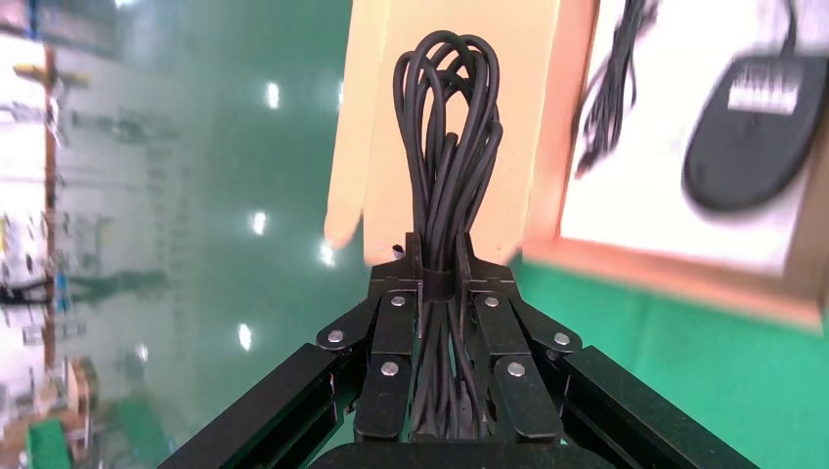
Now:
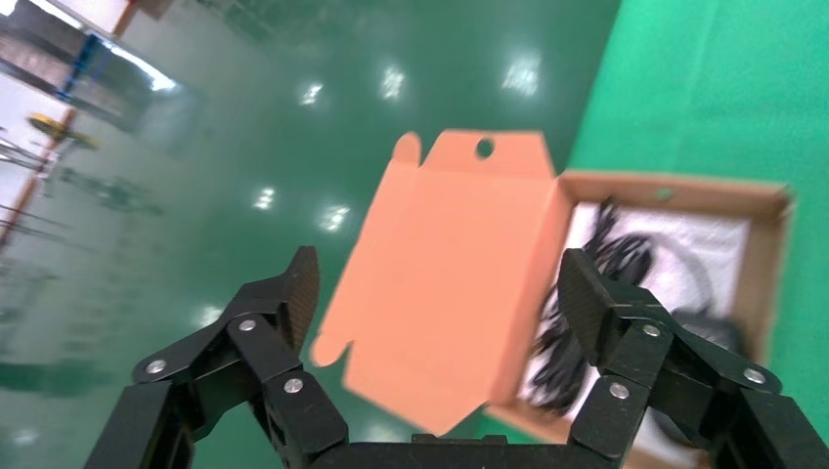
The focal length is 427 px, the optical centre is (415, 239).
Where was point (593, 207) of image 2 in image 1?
out of view
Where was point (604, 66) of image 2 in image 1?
out of view
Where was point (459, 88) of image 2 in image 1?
out of view
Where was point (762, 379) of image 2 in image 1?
on the gripper
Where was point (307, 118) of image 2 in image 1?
out of view
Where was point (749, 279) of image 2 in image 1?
out of view
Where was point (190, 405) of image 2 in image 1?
on the gripper
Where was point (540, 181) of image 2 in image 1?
out of view
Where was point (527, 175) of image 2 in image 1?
out of view
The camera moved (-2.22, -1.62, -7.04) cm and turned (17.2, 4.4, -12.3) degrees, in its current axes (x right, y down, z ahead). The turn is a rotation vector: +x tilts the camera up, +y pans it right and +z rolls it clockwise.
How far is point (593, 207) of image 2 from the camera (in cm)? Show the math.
In image 1: out of view, so can't triangulate
Estimated depth ≈ 41.7 cm
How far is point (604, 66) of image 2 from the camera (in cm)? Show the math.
In image 1: out of view, so can't triangulate
Estimated depth ≈ 46.1 cm
